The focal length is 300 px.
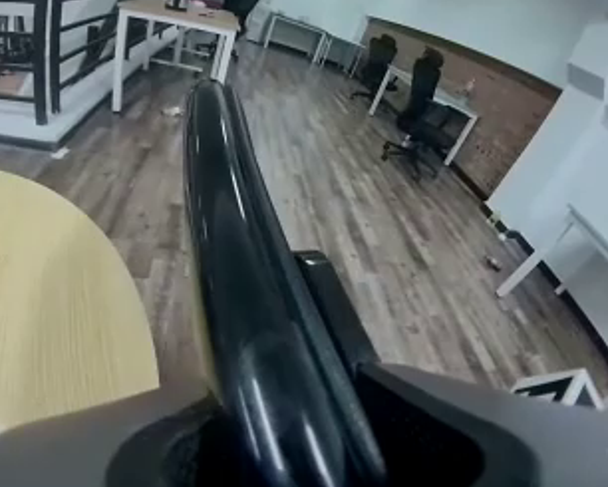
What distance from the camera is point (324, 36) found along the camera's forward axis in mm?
5644

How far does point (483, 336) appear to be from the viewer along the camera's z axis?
152.7cm

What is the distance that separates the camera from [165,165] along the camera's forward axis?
1.71 m

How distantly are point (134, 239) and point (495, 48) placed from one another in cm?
419.9

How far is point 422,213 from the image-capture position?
2.37 m

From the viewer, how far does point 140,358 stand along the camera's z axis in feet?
0.85

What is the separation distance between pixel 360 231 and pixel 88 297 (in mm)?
1705

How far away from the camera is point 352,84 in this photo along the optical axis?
221.44 inches

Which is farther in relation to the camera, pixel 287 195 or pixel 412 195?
pixel 412 195

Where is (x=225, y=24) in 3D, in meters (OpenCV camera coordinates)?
(-0.585, -1.578, 1.830)

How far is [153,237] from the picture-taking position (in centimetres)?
130.6

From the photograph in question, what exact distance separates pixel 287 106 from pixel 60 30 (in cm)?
237.4

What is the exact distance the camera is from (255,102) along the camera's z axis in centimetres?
299.6

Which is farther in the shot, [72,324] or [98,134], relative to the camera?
[98,134]

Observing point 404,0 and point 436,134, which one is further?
point 404,0

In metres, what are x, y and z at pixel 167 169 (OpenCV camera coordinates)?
(-0.818, -0.432, 1.682)

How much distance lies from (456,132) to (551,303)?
242.6 cm

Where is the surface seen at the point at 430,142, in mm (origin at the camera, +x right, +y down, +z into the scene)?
(1269, -1011, 2766)

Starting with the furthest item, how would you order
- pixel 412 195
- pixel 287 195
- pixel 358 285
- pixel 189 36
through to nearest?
1. pixel 189 36
2. pixel 412 195
3. pixel 287 195
4. pixel 358 285

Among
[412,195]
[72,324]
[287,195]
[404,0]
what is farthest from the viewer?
[404,0]

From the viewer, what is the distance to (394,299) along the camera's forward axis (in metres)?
1.53

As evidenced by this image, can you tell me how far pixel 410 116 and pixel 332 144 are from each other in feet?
2.71

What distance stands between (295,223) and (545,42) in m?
3.31
